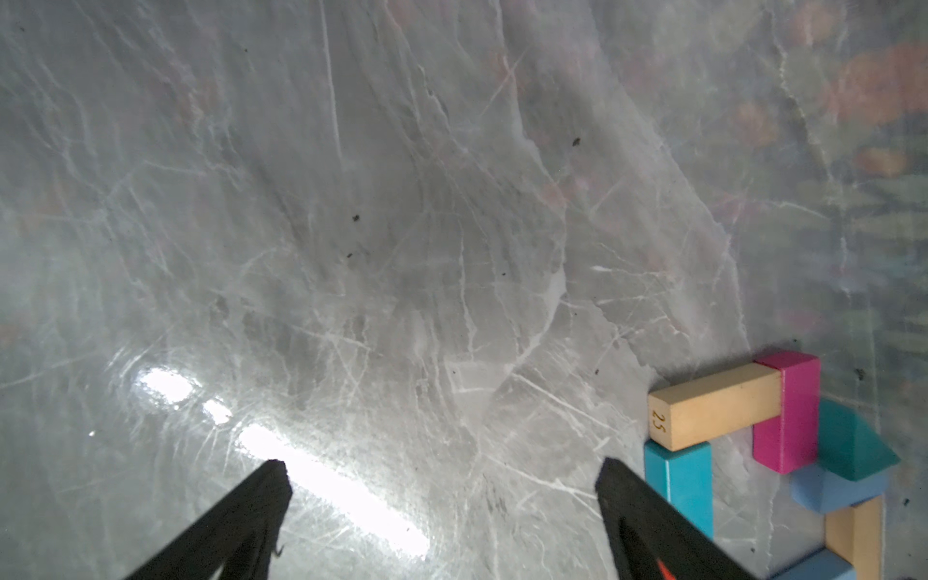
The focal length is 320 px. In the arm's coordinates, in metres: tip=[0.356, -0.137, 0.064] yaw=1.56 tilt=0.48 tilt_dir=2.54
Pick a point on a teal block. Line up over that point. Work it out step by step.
Teal block: at (678, 472)
Spot straight below the gripper: (420, 402)
Offset right in the picture ≈ 0.132 m
Offset up in the picture ≈ -0.043 m
Picture right, in the arm's axes = (cos(yaw), sin(yaw)) = (cos(1.56), sin(1.56)) = (0.011, 1.000)
Picture up, in the arm's axes = (-sin(yaw), cos(yaw)) = (-1.000, 0.011)
Move = offset right × picture right + offset up × picture up = 0.132 × (0.011, 1.000) + (-0.043) × (-1.000, 0.011) = (0.044, 0.132) m
Goal = tip + move = (0.356, -0.137) + (0.044, 0.132) = (0.400, -0.005) m
Length of the move = √(0.044² + 0.132²) = 0.139 m
Lined up already (within 0.02 m)? 0.139 ≥ 0.02, so no
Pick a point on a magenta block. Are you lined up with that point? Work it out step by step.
Magenta block: at (788, 433)
Spot straight below the gripper: (420, 402)
Offset right in the picture ≈ 0.207 m
Offset up in the picture ≈ -0.032 m
Picture right, in the arm's axes = (cos(yaw), sin(yaw)) = (cos(1.56), sin(1.56)) = (0.011, 1.000)
Picture up, in the arm's axes = (-sin(yaw), cos(yaw)) = (-1.000, 0.011)
Move = offset right × picture right + offset up × picture up = 0.207 × (0.011, 1.000) + (-0.032) × (-1.000, 0.011) = (0.034, 0.207) m
Goal = tip + move = (0.356, -0.137) + (0.034, 0.207) = (0.390, 0.070) m
Length of the move = √(0.034² + 0.207²) = 0.210 m
Lined up (within 0.02 m)? 0.210 ≥ 0.02, so no
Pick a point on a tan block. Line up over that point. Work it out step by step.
Tan block: at (720, 403)
Spot straight below the gripper: (420, 402)
Offset right in the picture ≈ 0.156 m
Offset up in the picture ≈ -0.010 m
Picture right, in the arm's axes = (cos(yaw), sin(yaw)) = (cos(1.56), sin(1.56)) = (0.011, 1.000)
Picture up, in the arm's axes = (-sin(yaw), cos(yaw)) = (-1.000, 0.011)
Move = offset right × picture right + offset up × picture up = 0.156 × (0.011, 1.000) + (-0.010) × (-1.000, 0.011) = (0.012, 0.156) m
Goal = tip + move = (0.356, -0.137) + (0.012, 0.156) = (0.368, 0.019) m
Length of the move = √(0.012² + 0.156²) = 0.156 m
Lined up already (within 0.02 m)? 0.156 ≥ 0.02, so no
